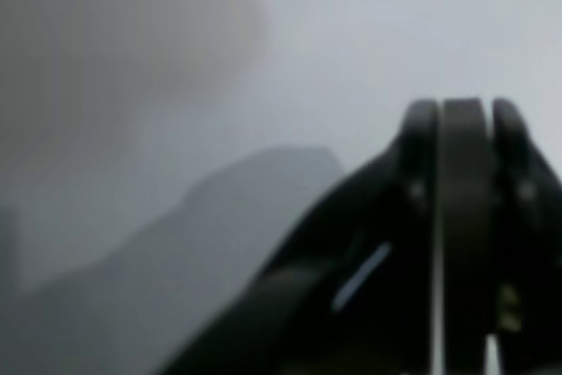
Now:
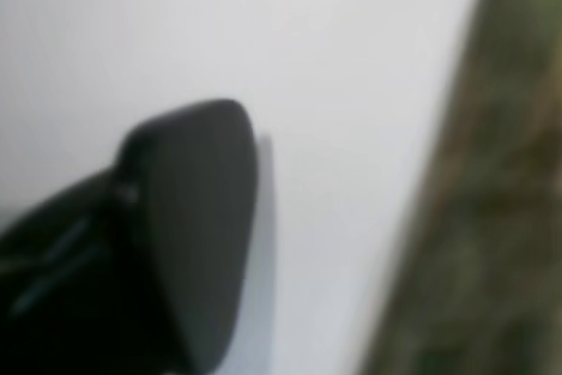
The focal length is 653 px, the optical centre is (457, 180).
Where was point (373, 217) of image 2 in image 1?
out of view
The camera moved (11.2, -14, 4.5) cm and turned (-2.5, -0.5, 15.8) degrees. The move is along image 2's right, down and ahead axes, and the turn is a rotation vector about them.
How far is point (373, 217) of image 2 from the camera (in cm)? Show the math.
Match in image 1: out of view, so can't triangulate
Depth ≈ 13.5 cm
